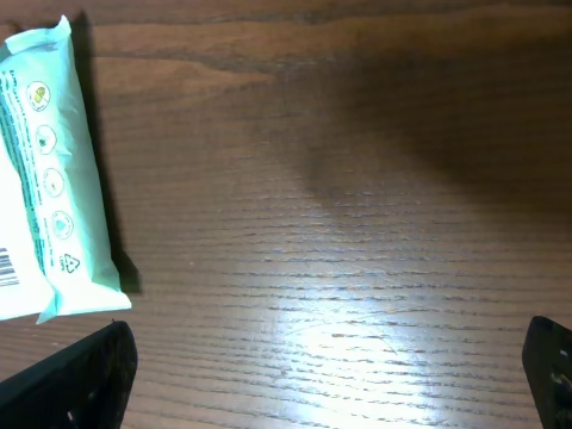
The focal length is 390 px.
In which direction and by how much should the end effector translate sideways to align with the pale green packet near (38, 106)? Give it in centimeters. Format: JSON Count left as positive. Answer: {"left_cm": 12.4}
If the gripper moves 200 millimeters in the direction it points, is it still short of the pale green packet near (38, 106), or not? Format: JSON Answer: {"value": false}
